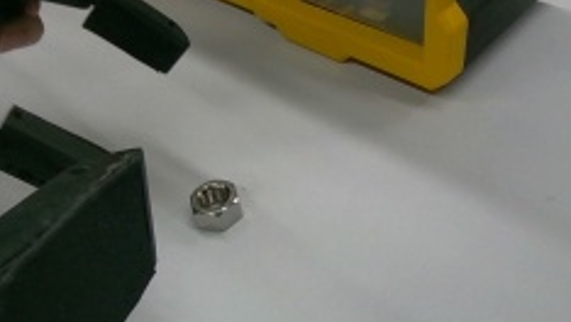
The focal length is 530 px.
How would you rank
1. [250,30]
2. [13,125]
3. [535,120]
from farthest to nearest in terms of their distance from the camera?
[250,30], [535,120], [13,125]

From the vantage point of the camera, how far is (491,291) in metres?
0.203

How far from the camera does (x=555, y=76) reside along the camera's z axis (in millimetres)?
293

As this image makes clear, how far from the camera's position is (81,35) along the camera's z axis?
0.387 m

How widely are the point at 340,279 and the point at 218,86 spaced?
0.511 feet

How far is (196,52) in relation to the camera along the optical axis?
0.356 metres

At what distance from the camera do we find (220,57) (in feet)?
1.141

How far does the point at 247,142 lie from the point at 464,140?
11.4 cm

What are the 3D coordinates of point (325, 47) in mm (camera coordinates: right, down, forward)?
(26, -71, 327)

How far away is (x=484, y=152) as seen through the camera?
257 mm

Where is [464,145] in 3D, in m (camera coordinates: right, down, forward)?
(0.092, -0.008, 0.263)

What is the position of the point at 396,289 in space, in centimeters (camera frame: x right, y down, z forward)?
(4.5, 5.1, 21.1)

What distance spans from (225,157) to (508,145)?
5.73 inches

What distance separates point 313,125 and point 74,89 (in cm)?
15.3

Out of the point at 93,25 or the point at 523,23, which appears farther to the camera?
the point at 523,23

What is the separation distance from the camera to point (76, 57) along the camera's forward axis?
366mm

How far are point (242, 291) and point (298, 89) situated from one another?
13.5 cm

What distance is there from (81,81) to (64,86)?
0.40 inches

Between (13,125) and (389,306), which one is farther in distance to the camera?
(389,306)

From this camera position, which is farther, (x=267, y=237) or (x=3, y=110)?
(x=3, y=110)

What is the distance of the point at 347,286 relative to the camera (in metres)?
0.215

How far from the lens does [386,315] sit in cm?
20.3

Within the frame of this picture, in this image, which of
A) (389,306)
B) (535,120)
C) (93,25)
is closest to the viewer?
(389,306)
